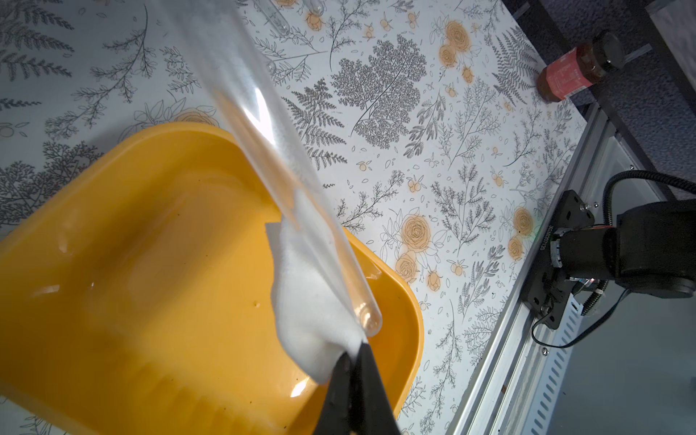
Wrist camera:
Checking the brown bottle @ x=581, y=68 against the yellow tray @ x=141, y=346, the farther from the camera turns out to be the brown bottle.
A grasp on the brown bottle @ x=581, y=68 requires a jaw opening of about 5.5 centimeters.
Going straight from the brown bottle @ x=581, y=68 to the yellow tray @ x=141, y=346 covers 58.2 centimeters.
